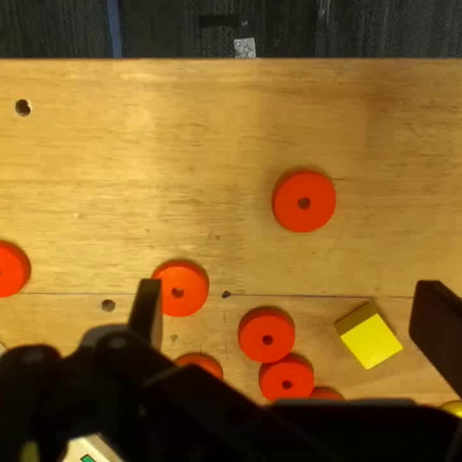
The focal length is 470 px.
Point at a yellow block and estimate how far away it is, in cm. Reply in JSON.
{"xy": [363, 331], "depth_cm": 29.2}
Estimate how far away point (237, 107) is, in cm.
26.1
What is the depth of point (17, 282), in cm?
29.2
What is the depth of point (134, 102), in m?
0.262
